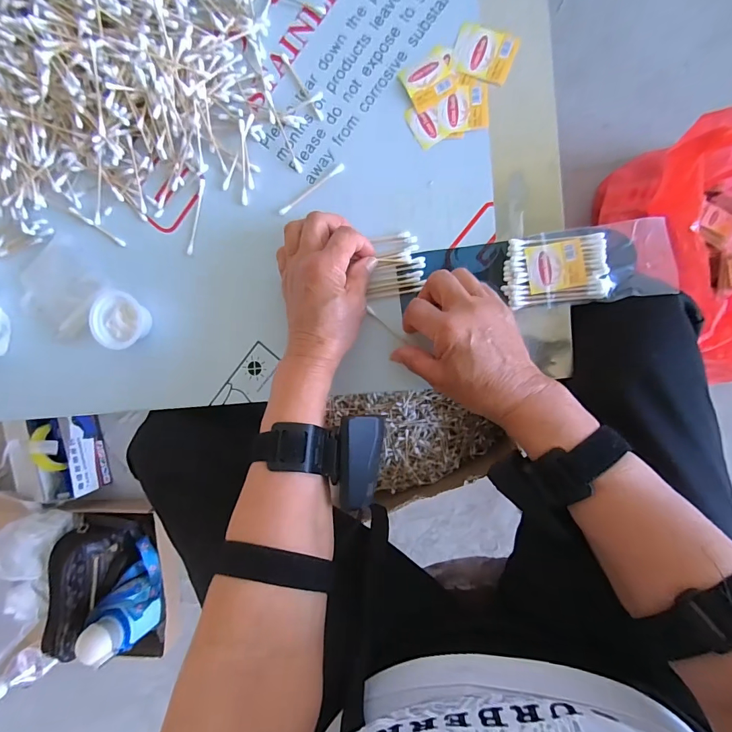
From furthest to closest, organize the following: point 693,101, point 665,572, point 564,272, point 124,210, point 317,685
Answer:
point 693,101 > point 124,210 > point 564,272 > point 317,685 > point 665,572

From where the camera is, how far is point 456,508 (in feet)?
2.694

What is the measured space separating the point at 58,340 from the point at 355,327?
1.079ft

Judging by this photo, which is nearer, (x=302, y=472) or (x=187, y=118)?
(x=302, y=472)

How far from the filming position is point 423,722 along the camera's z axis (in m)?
0.191

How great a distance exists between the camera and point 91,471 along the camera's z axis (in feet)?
2.905

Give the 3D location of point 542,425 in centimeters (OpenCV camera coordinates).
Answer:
(12.2, 4.1, 27.5)

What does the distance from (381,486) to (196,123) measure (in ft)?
2.077

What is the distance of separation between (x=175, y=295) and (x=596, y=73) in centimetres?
87.9

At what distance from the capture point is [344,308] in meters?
0.319

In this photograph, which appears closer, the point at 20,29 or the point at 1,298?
the point at 20,29

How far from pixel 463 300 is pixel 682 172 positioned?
15.98 inches

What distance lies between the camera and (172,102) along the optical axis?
355 millimetres

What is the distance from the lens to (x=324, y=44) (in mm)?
366

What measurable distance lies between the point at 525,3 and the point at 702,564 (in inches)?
17.14

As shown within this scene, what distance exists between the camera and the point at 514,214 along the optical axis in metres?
0.349

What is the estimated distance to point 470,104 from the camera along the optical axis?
0.350 meters

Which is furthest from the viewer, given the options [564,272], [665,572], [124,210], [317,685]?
[124,210]

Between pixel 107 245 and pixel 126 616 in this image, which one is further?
pixel 126 616

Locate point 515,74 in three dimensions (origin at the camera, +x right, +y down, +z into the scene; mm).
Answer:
(128, -251, 343)

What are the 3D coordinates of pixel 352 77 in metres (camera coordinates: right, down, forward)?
(-0.012, -0.264, 0.364)

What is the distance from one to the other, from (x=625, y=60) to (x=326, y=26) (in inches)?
27.20

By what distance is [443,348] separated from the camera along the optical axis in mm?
297
